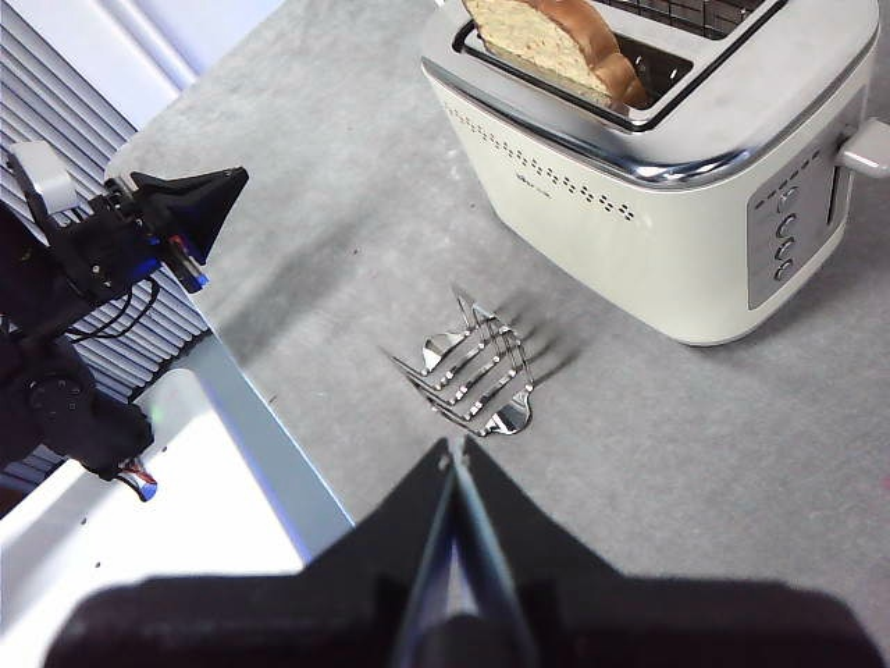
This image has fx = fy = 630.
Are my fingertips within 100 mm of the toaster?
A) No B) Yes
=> A) No
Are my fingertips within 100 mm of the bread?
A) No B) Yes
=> A) No
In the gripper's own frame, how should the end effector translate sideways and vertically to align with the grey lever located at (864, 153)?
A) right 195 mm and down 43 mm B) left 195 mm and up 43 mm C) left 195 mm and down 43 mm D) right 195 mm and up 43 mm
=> D) right 195 mm and up 43 mm
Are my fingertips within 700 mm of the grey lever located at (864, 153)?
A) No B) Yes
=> B) Yes
